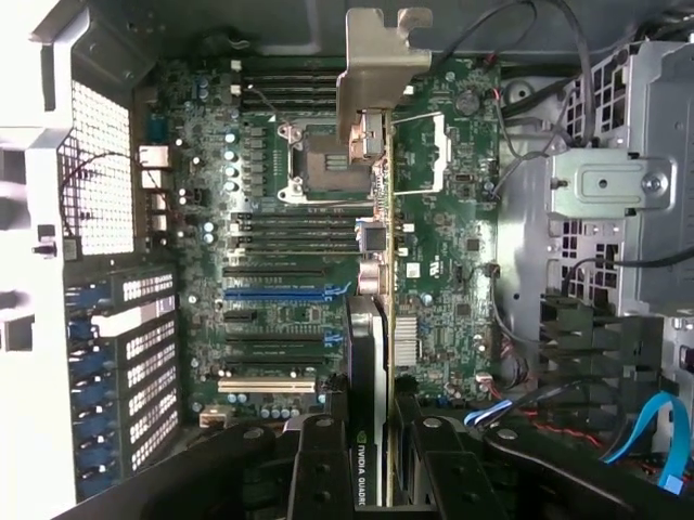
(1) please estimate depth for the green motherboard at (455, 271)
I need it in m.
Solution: Roughly 0.380 m.
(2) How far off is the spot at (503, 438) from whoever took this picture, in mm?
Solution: Maybe 101 mm.
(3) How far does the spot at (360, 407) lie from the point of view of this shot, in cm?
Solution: About 13.4 cm.
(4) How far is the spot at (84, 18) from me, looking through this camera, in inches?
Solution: 9.3 in from the camera.
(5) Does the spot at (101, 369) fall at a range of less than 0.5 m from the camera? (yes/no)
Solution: Yes
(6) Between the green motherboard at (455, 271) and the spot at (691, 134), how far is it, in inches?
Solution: 7.6 in or so.
